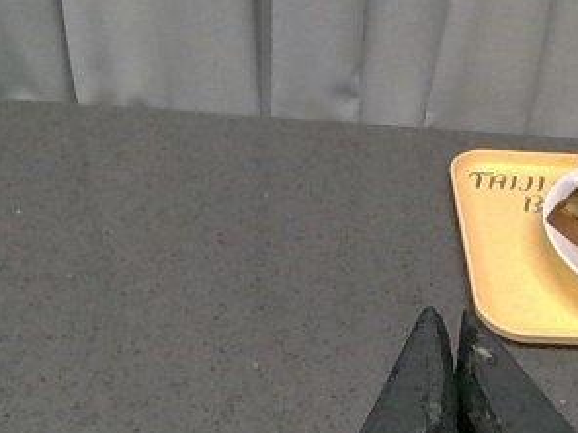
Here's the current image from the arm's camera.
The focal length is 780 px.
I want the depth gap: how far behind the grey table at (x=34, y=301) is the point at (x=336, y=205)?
4 in
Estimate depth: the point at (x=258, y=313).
20 in
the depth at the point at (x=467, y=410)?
3 in
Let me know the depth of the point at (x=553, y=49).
26 in
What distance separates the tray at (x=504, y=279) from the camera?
21 in
